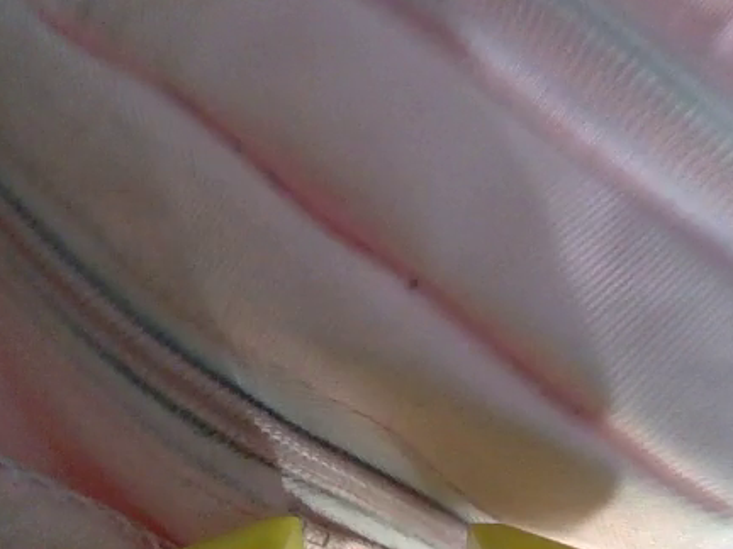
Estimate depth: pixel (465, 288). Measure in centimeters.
9.5 cm from the camera.
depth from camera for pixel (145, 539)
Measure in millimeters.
Roughly 96 mm.
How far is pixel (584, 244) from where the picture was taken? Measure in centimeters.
About 9.7 cm from the camera.
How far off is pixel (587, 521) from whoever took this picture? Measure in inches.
I'd say 4.0 in.
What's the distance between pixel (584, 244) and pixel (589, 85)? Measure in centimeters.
~2.3 cm
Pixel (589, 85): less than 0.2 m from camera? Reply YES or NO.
YES
